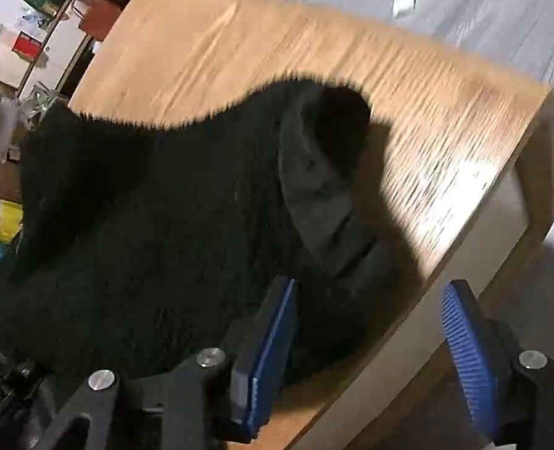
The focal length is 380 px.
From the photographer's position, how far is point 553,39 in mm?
470

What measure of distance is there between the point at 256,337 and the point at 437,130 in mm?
139

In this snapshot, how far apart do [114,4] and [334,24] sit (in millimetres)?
2066

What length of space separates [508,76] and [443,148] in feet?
0.17

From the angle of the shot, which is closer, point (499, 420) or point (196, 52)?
point (499, 420)

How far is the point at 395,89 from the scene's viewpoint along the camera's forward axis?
187 mm

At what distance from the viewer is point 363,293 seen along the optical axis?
155mm

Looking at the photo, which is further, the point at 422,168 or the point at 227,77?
the point at 227,77

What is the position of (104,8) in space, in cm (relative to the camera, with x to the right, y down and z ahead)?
(-101.3, -110.7, 167.4)

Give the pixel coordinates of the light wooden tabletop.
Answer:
(442, 100)

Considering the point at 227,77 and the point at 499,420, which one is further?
the point at 227,77

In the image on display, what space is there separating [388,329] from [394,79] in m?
0.13

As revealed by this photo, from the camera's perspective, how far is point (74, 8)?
5.829 ft

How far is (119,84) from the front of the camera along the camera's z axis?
16.60 inches

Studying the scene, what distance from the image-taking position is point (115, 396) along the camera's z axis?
0.207 feet

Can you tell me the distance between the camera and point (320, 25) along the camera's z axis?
0.23m

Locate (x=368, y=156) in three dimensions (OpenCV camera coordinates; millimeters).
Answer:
(47, -35, 188)

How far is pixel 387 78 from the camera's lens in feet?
0.63
